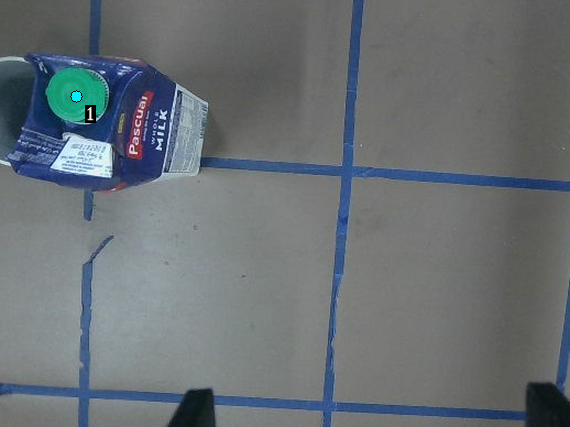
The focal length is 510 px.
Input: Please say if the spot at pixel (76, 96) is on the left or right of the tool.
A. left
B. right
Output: A
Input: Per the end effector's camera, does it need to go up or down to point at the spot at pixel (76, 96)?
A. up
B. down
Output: A
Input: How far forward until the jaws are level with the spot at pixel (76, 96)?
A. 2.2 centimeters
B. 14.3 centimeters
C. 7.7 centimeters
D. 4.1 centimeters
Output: B
